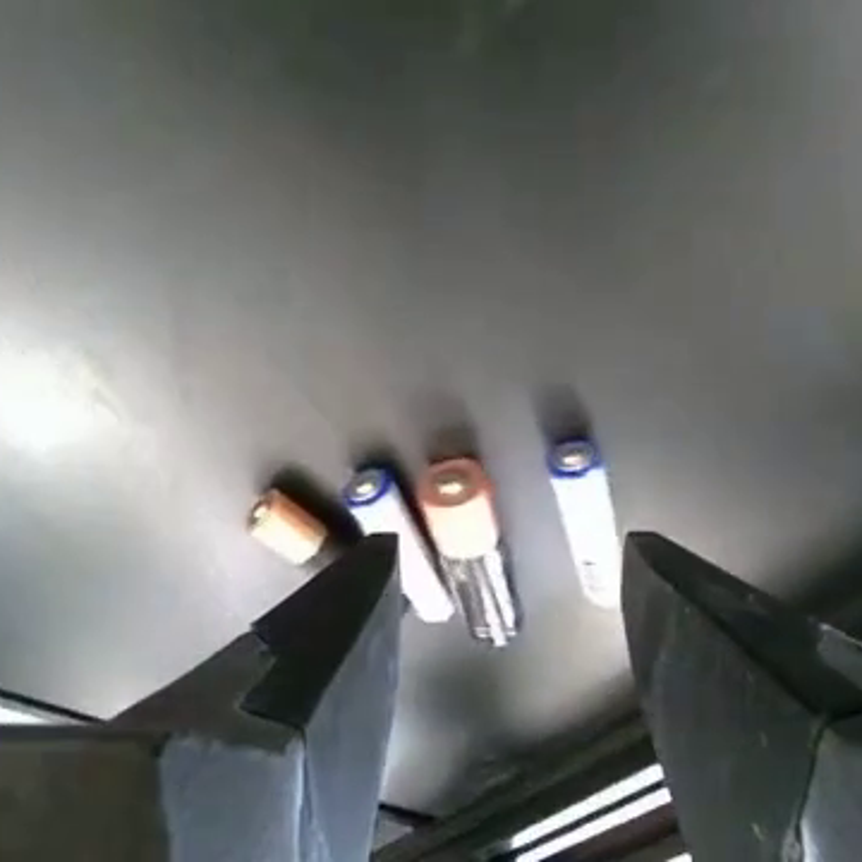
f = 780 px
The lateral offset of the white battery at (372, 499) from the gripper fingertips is two centimetres to the left.
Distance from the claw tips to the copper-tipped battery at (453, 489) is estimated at four centimetres.
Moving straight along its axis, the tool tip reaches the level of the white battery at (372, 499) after four centimetres.
